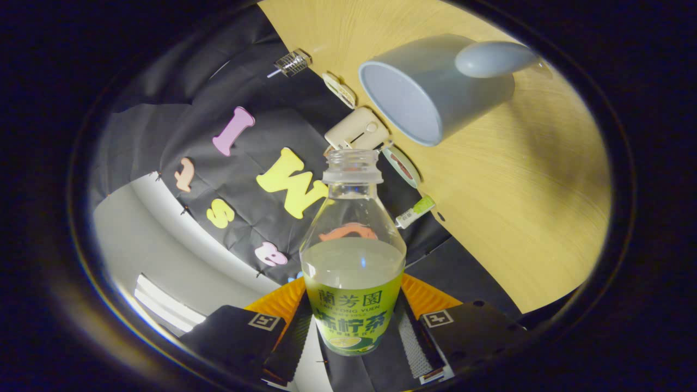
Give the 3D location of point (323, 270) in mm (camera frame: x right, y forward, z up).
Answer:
(-16, 86, -44)

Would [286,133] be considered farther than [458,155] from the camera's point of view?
Yes

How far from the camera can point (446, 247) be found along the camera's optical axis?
3.037 ft

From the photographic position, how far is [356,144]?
17.42 inches

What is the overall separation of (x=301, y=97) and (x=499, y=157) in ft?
2.443

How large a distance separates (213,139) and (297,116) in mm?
546

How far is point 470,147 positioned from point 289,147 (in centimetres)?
72.6

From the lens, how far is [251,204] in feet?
2.918

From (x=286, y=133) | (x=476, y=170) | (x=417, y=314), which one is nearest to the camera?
(x=417, y=314)

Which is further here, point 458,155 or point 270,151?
point 270,151

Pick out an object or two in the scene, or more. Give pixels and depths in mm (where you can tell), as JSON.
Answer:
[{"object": "grey-blue cup", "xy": [430, 87]}, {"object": "white wall", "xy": [147, 239]}, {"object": "small green-capped tube", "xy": [415, 211]}, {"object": "clear uncapped bottle", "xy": [352, 256]}, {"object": "cream box", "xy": [356, 129], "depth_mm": 419}, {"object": "handle", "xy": [493, 58]}]

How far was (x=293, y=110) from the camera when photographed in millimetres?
635

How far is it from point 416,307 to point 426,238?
103.6cm

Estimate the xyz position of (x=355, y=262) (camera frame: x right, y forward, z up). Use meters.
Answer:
(0.001, 0.084, -0.037)

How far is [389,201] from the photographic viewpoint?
0.869m

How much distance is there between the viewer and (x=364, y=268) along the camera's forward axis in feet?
0.274

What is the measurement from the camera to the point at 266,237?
101.0 cm

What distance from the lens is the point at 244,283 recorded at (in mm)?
1355
